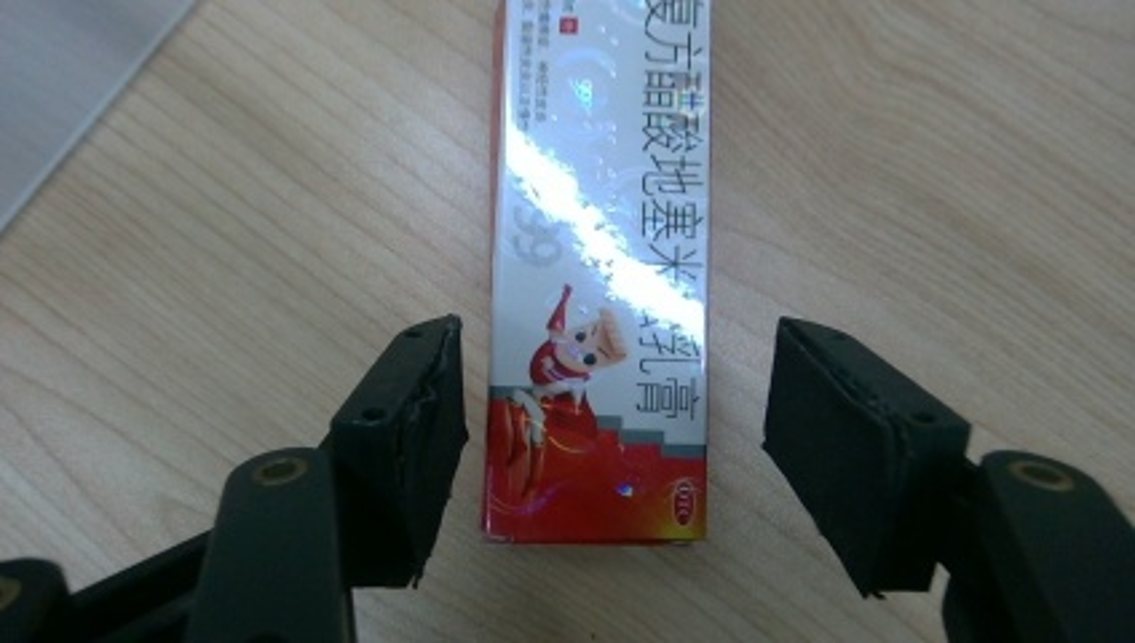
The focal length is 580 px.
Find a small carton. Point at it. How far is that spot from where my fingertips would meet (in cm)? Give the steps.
Where the fingertips would meet: pixel (612, 355), depth ≈ 11.2 cm
Small carton: pixel (600, 221), depth ≈ 11.0 cm
Ahead = object depth - fingertip depth = 11.0 - 11.2 = -0.2 cm
Right of the fingertips ≈ -0.2 cm
Down from the fingertips ≈ -2.5 cm
Distance = sqrt(ahead^2 + right^2 + down^2) = sqrt((-0.2)^2 + (-0.2)^2 + (-2.5)^2) = 2.5 cm
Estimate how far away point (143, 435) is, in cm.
12.5
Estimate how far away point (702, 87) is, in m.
0.096
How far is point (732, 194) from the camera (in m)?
0.133
